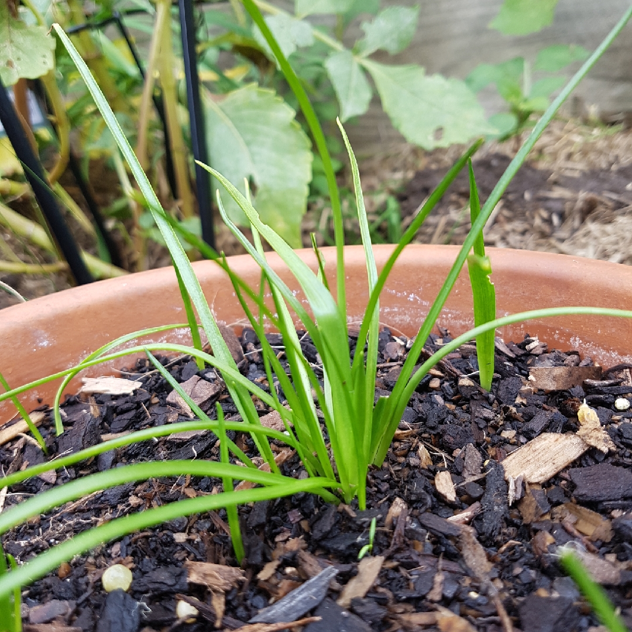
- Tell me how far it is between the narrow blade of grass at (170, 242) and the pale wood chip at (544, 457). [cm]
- 10.8 cm
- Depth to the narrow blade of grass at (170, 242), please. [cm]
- 16.9 cm
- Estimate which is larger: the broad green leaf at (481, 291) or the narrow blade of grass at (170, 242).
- the narrow blade of grass
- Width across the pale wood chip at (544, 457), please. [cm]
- 1.1 cm
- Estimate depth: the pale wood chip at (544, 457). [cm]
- 18.1 cm
